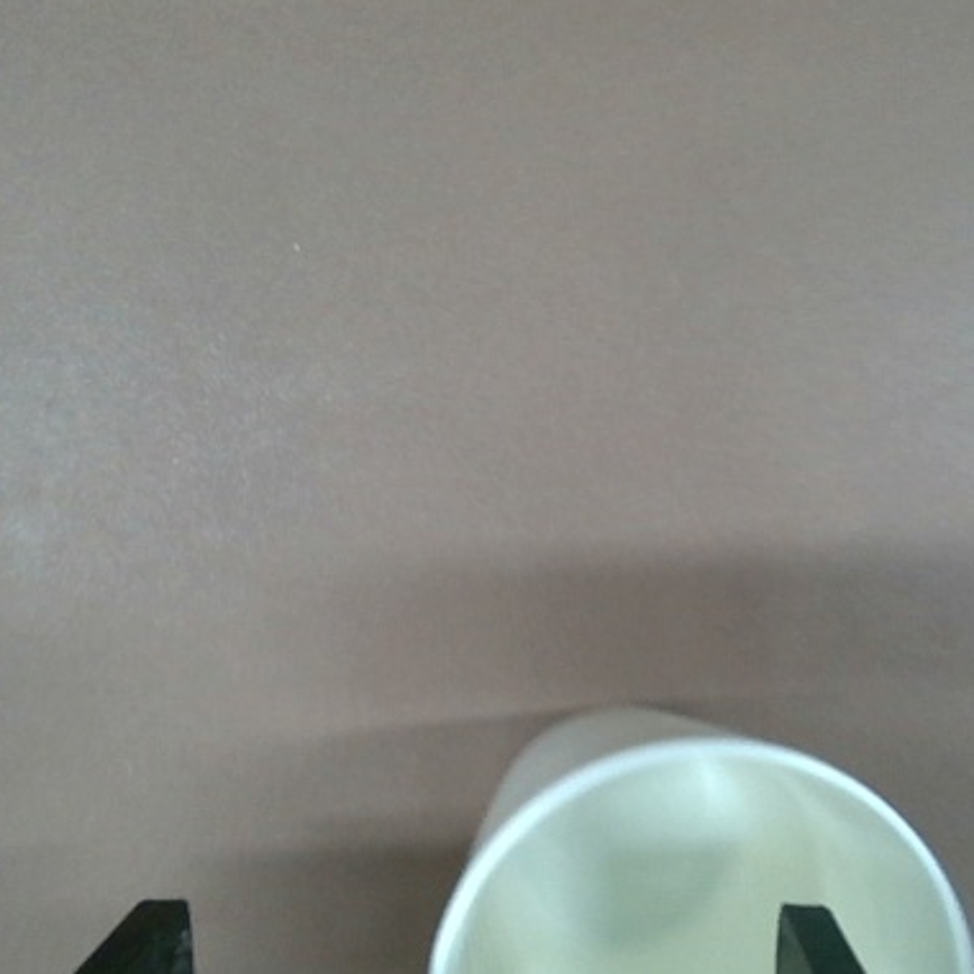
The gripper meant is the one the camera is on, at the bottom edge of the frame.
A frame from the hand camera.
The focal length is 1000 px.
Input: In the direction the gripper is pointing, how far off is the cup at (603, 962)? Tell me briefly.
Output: 4.6 centimeters from the fingertips.
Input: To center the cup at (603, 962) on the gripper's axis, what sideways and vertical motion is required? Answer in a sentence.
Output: The gripper should go 2.2 centimeters to the right and 2.3 centimeters down.
